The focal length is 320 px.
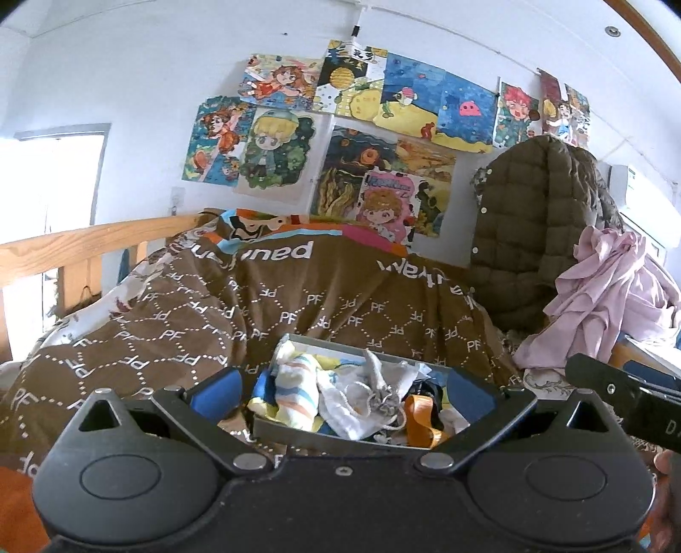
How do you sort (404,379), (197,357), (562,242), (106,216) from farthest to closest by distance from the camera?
(106,216), (562,242), (404,379), (197,357)

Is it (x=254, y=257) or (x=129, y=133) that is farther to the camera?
(x=129, y=133)

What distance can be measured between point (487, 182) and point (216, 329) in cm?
94.6

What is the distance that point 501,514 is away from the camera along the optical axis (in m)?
0.041

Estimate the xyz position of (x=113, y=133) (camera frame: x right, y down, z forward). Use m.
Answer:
(-1.063, -0.739, 1.034)

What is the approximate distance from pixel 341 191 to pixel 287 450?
39.81 inches

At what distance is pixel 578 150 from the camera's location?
786 mm

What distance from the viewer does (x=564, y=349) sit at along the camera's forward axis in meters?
0.577

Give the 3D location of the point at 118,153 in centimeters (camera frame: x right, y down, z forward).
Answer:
(-102.4, -63.5, 106.2)

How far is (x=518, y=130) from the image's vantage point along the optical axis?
45.32 inches

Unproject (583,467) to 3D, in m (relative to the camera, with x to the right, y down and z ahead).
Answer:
(0.051, 0.037, 0.046)

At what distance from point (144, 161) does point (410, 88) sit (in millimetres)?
1169

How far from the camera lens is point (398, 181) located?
118.5 centimetres

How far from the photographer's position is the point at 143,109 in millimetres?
1025

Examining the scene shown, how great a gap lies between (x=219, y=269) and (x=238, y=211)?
0.392m

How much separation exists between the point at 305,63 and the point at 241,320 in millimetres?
1084

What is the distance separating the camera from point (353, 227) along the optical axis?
925mm

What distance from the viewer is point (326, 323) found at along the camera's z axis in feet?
2.167

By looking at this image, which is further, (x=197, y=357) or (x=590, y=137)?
(x=590, y=137)

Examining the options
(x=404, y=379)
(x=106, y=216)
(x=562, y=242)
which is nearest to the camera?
(x=404, y=379)

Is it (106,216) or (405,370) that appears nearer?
(405,370)

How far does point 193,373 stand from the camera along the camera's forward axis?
36.4 cm

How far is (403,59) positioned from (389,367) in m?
1.236
